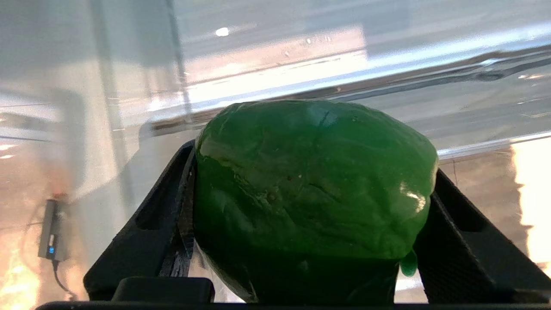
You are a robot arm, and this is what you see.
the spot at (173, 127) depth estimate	24.3 cm
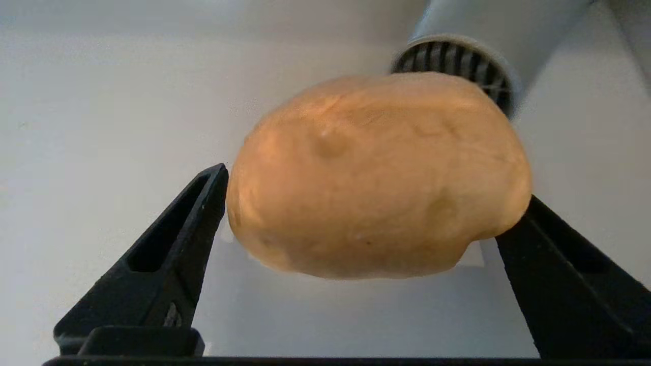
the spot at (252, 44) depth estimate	20.8 cm
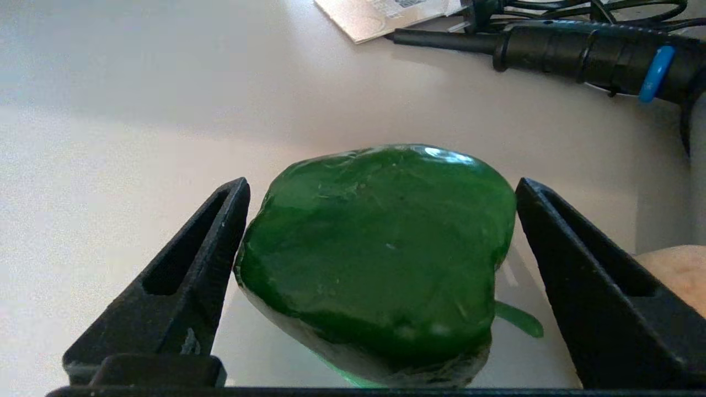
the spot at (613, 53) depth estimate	20.4 cm
